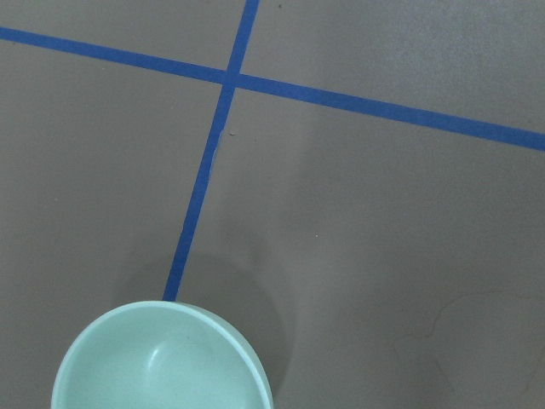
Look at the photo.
<question>Tell me how far it is between point (101,81) and point (534,103). In millimeters, please.</question>
<answer>299 millimeters</answer>
<question>How far does the camera sit from point (530,45) in millimeters?</question>
<answer>240 millimeters</answer>
<question>camera to point (101,81) distance pls
In millimeters, please.</question>
<answer>302 millimeters</answer>
<question>Say whether point (163,331) is located less than 210 millimeters from the camera that shot this.</question>
<answer>nope</answer>
